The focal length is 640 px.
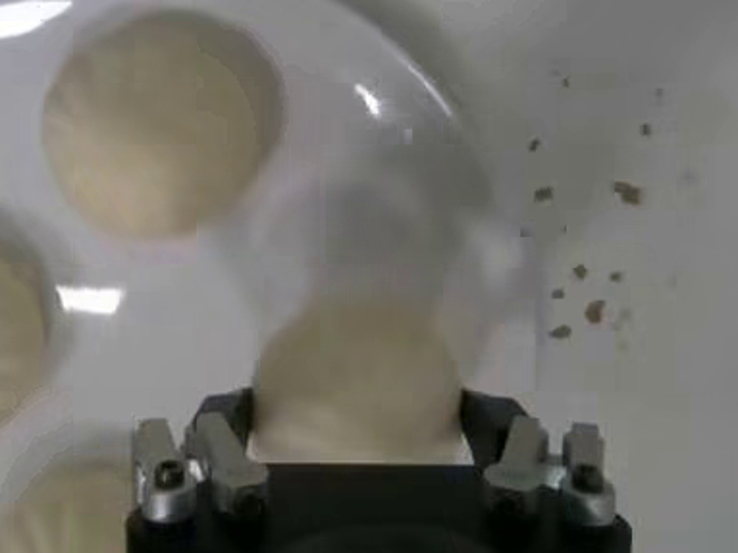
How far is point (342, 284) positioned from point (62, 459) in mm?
140

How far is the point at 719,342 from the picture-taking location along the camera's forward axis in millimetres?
320

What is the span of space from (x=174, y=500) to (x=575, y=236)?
0.220 m

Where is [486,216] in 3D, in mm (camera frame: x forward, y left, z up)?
(268, -48, 25)

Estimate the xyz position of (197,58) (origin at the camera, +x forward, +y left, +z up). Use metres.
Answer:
(0.235, 0.065, 0.082)

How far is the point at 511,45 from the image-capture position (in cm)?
28.3

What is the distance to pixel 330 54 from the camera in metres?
0.249

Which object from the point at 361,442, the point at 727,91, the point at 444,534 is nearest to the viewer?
the point at 444,534

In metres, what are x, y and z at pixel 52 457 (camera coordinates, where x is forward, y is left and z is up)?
(0.262, 0.134, -0.076)

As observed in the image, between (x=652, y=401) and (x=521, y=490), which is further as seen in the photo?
(x=652, y=401)

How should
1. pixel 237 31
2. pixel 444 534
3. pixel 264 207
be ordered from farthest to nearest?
pixel 264 207, pixel 237 31, pixel 444 534

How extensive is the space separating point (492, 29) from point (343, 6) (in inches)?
2.92

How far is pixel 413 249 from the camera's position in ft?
0.901

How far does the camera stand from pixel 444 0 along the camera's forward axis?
27.5cm

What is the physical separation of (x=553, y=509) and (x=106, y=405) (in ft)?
0.617

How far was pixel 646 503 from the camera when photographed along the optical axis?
32.3 cm

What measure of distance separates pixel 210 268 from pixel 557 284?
0.157 metres

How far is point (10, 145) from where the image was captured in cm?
24.1

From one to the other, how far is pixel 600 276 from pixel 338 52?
157mm

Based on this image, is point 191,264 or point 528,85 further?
point 528,85

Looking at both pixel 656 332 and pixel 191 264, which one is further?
pixel 656 332

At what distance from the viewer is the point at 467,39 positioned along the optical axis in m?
0.279

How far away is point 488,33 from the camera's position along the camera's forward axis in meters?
0.280
